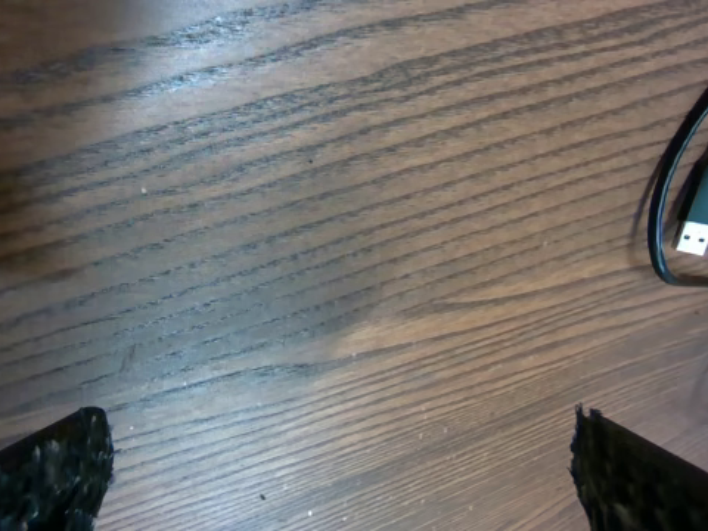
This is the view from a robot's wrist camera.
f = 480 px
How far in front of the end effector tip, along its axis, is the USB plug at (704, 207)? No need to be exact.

0.12 m

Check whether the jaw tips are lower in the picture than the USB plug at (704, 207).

yes

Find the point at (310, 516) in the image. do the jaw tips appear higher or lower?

higher

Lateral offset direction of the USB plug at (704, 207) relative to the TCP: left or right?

right

